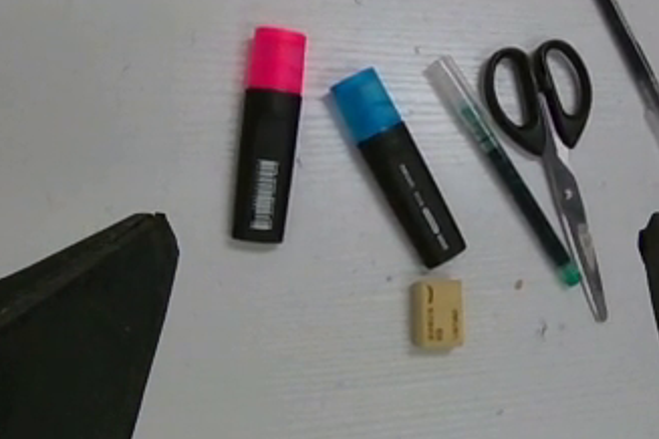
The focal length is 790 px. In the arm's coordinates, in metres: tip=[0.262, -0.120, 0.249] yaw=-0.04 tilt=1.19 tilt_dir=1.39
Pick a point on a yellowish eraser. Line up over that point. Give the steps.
Yellowish eraser: at (436, 299)
Where the gripper would land: (260, 311)
Offset right in the picture ≈ 0.084 m
Offset up in the picture ≈ 0.006 m
Picture right, in the arm's axes = (cos(yaw), sin(yaw)) = (cos(-0.04), sin(-0.04)) = (0.999, -0.040)
Picture up, in the arm's axes = (-sin(yaw), cos(yaw)) = (0.040, 0.999)
Move = offset right × picture right + offset up × picture up = 0.084 × (0.999, -0.040) + 0.006 × (0.040, 0.999) = (0.084, 0.003) m
Goal = tip + move = (0.262, -0.120) + (0.084, 0.003) = (0.346, -0.117) m
Length of the move = √(0.084² + 0.003²) = 0.084 m
Lined up before the move (within 0.02 m)? 0.084 ≥ 0.02, so no
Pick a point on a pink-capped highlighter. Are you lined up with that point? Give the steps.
Pink-capped highlighter: at (275, 81)
Where the gripper would land: (260, 311)
Offset right in the picture ≈ 0.000 m
Offset up in the picture ≈ 0.106 m
Picture right, in the arm's axes = (cos(yaw), sin(yaw)) = (cos(-0.04), sin(-0.04)) = (0.999, -0.040)
Picture up, in the arm's axes = (-sin(yaw), cos(yaw)) = (0.040, 0.999)
Move = offset right × picture right + offset up × picture up = 0.000 × (0.999, -0.040) + 0.106 × (0.040, 0.999) = (0.004, 0.106) m
Goal = tip + move = (0.262, -0.120) + (0.004, 0.106) = (0.266, -0.014) m
Length of the move = √(0.004² + 0.106²) = 0.106 m
Lined up (within 0.02 m)? 0.106 ≥ 0.02, so no
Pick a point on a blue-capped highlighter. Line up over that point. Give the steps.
Blue-capped highlighter: at (373, 121)
Where the gripper would land: (260, 311)
Offset right in the picture ≈ 0.048 m
Offset up in the picture ≈ 0.091 m
Picture right, in the arm's axes = (cos(yaw), sin(yaw)) = (cos(-0.04), sin(-0.04)) = (0.999, -0.040)
Picture up, in the arm's axes = (-sin(yaw), cos(yaw)) = (0.040, 0.999)
Move = offset right × picture right + offset up × picture up = 0.048 × (0.999, -0.040) + 0.091 × (0.040, 0.999) = (0.052, 0.089) m
Goal = tip + move = (0.262, -0.120) + (0.052, 0.089) = (0.314, -0.031) m
Length of the move = √(0.052² + 0.089²) = 0.103 m
Lined up before the move (within 0.02 m)? 0.103 ≥ 0.02, so no
